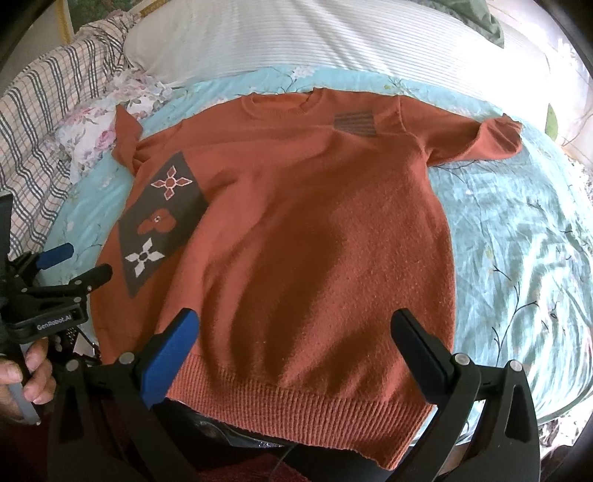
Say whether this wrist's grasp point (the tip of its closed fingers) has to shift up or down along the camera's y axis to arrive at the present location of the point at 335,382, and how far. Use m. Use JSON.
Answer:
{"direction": "down", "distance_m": 0.054}

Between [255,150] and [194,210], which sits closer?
[194,210]

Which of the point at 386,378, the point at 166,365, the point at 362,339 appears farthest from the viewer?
the point at 362,339

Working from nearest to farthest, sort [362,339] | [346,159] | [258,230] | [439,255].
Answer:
[362,339], [439,255], [258,230], [346,159]

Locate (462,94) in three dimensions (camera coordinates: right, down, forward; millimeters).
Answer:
(442, -399, 374)

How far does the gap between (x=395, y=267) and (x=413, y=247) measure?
0.028 meters

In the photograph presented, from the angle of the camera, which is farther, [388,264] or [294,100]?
[294,100]

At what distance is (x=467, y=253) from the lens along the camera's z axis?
179mm

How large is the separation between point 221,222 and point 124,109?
0.631m

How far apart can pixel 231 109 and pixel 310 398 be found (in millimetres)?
470

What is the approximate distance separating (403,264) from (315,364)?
0.346 feet

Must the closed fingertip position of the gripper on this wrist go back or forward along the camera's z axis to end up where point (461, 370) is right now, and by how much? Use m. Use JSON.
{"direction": "back", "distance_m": 0.075}

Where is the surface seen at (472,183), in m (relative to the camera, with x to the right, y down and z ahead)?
(0.235, -0.083, 0.226)

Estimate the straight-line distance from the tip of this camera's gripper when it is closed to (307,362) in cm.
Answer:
4.5

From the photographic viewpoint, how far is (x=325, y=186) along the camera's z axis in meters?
0.240

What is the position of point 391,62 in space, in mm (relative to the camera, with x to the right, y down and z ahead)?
(248, -466, 401)

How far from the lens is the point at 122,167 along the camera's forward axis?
39.9 cm

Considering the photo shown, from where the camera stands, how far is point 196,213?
0.236 m

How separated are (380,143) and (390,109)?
0.369 ft

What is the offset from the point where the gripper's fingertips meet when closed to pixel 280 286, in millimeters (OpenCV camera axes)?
(-12, -5, 51)

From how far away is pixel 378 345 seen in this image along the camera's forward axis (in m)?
0.138

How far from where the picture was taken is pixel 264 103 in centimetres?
38.6

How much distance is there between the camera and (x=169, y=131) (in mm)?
366

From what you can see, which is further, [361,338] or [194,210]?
[194,210]

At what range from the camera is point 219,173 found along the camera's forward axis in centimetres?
26.2

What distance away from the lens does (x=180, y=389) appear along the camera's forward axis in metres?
0.143

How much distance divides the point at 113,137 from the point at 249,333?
0.722 meters
